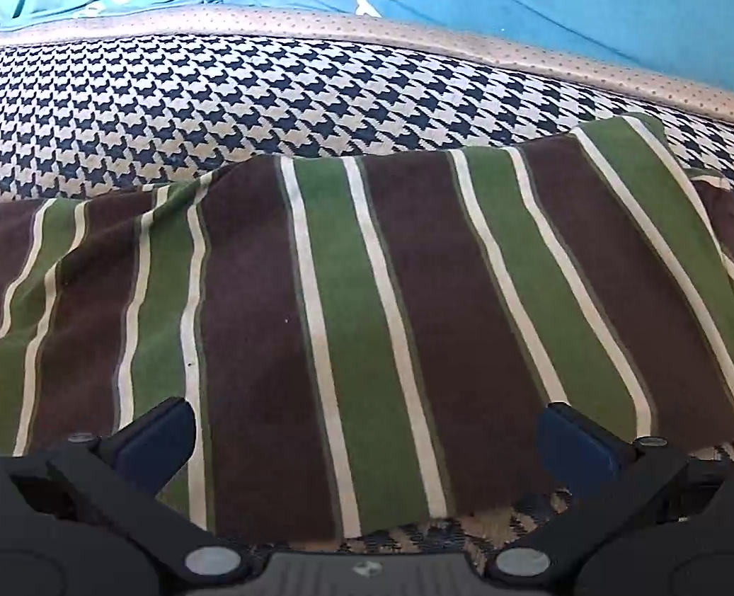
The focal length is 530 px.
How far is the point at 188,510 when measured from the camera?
15.6 centimetres

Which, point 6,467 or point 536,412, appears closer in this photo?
point 6,467

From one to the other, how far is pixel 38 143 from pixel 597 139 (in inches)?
14.21

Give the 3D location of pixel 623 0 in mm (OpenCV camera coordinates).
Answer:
(197, -226, 322)

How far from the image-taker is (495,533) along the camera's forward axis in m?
0.157

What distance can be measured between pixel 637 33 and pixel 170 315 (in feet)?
1.244

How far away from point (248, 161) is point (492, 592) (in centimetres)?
21.7

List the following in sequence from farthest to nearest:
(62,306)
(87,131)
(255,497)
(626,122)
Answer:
(87,131) → (626,122) → (62,306) → (255,497)

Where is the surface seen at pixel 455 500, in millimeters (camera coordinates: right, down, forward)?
(28, 65, 160)

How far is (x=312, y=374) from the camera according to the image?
7.18 inches

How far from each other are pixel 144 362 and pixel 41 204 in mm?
137

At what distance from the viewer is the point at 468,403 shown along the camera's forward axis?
176 mm

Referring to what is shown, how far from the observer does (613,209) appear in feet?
0.726

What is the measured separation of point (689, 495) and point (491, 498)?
0.093m

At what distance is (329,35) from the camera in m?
0.378

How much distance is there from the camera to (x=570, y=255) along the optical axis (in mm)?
212

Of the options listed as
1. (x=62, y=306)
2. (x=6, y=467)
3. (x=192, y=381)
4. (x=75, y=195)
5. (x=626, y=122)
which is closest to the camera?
(x=6, y=467)

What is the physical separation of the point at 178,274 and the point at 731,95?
1.329 ft

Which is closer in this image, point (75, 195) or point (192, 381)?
point (192, 381)

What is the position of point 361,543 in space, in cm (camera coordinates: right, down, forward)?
(-0.2, 7.8, 15.5)

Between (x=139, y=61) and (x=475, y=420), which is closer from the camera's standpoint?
(x=475, y=420)

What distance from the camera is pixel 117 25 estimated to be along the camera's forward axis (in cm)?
42.3

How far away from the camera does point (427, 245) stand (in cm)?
21.7
